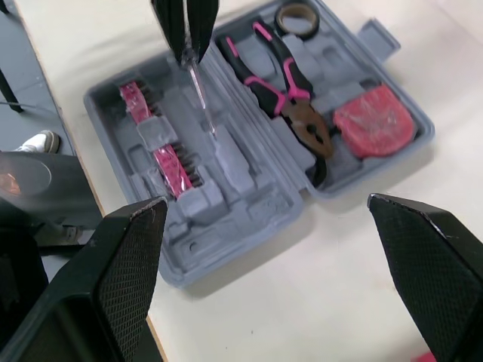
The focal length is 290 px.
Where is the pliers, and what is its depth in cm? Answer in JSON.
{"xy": [307, 124], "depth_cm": 24.9}
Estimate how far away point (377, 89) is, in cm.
25.0
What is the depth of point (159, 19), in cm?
17.1
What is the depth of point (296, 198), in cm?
22.5
